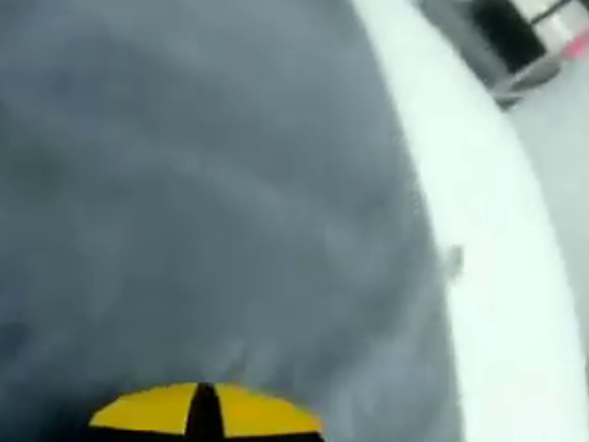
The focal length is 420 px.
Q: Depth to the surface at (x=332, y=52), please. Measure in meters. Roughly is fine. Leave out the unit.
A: 0.29
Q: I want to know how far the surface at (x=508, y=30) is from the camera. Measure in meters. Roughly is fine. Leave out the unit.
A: 3.15
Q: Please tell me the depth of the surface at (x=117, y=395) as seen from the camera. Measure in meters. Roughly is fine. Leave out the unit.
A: 0.10
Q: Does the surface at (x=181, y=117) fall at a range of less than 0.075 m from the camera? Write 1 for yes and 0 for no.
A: 0
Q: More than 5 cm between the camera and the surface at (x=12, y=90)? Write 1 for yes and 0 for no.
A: 1
